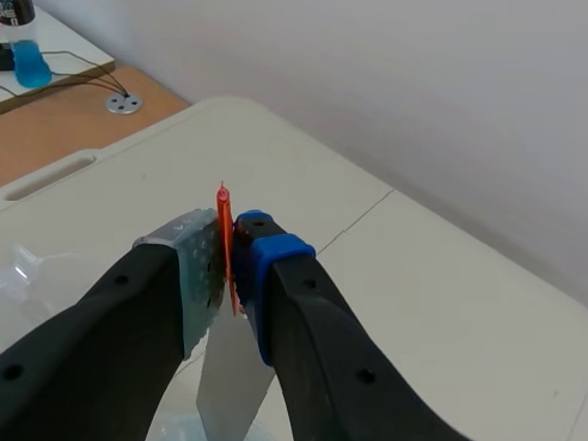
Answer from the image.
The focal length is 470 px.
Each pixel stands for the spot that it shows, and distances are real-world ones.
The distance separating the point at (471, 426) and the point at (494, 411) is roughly 2.5 centimetres.
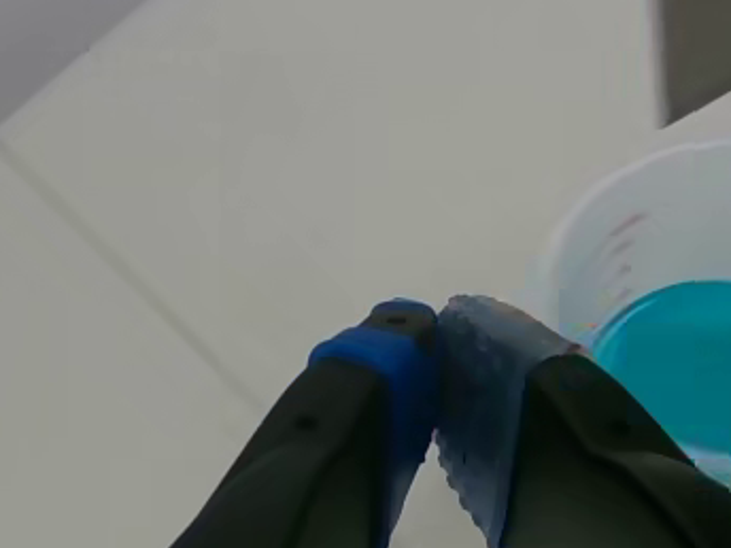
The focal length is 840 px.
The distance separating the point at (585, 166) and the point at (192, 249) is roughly 17.2 centimetres.
